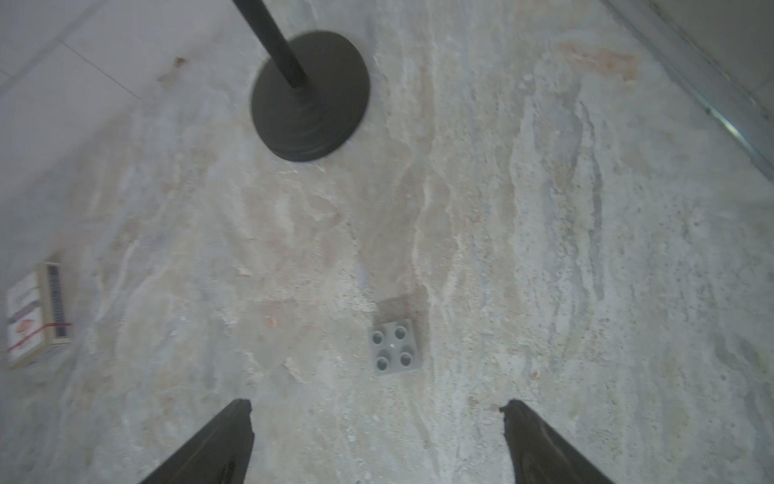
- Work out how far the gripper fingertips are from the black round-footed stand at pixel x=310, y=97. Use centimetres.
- approximately 25.0 centimetres
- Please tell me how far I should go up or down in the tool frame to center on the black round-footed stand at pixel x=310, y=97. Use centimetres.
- 9.9 centimetres up
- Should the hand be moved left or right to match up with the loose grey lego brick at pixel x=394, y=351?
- right
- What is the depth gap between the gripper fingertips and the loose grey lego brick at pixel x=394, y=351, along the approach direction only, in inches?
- approximately 3.1 inches
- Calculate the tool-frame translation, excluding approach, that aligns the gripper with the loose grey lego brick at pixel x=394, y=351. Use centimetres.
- 1.2 centimetres right; 5.2 centimetres down
